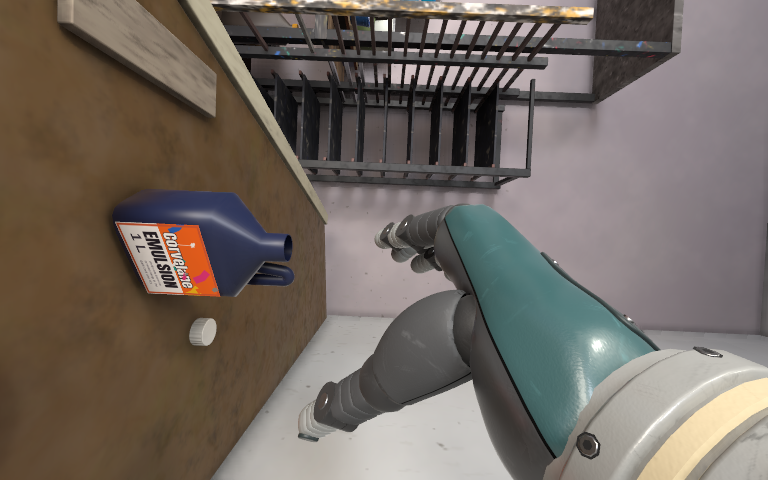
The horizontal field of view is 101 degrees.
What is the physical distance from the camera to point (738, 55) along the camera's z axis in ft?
4.767

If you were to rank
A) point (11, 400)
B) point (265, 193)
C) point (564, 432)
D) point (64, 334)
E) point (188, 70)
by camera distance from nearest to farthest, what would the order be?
point (564, 432) < point (11, 400) < point (64, 334) < point (188, 70) < point (265, 193)

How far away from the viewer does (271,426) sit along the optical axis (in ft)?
2.082

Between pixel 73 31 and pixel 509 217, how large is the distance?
1.484 m

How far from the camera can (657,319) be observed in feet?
4.858

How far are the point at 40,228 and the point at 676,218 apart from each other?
6.666 ft

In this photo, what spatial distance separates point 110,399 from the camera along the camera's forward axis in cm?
30.0

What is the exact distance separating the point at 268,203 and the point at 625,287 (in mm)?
1619

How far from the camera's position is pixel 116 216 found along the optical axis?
287 mm

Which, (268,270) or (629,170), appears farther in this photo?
(629,170)

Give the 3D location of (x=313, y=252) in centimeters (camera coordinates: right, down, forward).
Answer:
(-24.7, 4.4, 111.0)

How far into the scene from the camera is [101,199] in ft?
0.923

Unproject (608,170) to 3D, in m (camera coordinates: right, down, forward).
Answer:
(1.040, -0.322, 1.469)

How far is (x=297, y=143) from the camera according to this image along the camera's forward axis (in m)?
1.481

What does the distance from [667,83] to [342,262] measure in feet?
5.616

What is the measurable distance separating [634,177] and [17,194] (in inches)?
74.95

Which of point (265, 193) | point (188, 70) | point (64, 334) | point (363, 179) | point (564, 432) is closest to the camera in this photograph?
point (564, 432)

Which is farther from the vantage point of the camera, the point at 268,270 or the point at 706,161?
the point at 706,161

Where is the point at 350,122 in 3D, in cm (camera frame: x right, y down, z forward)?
(-15.6, -54.7, 147.6)

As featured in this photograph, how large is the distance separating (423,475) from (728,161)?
1942mm

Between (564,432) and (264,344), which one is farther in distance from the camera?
(264,344)

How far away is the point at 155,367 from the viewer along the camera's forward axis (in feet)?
1.174

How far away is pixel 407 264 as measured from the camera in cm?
148.7
